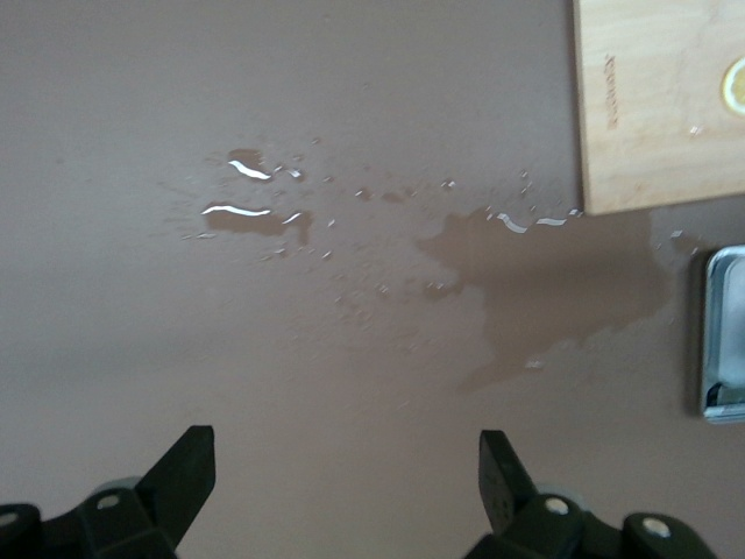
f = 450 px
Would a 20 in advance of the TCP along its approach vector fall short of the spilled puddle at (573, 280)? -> no
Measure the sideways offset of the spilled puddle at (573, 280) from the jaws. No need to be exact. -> In the left-right direction, the spilled puddle at (573, 280) is displaced from the claw by 23 cm right.
